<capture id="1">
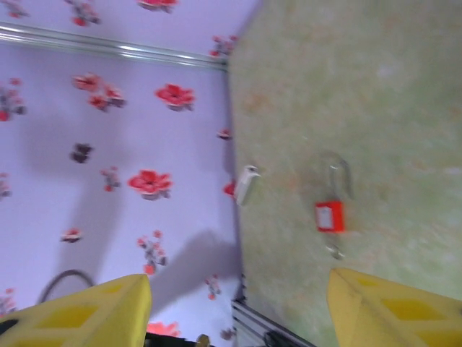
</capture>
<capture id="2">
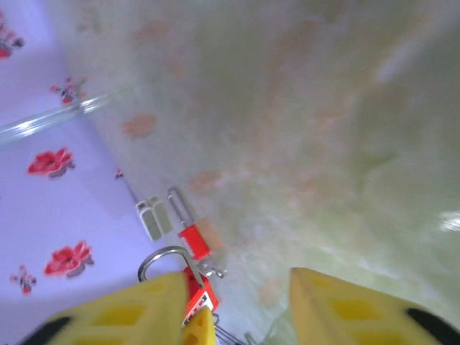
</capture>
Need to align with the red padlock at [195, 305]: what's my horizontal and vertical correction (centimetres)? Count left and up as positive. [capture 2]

[+2.7, -8.8]

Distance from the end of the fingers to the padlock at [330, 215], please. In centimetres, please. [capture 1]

35.2

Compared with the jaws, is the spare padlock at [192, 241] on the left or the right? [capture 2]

left

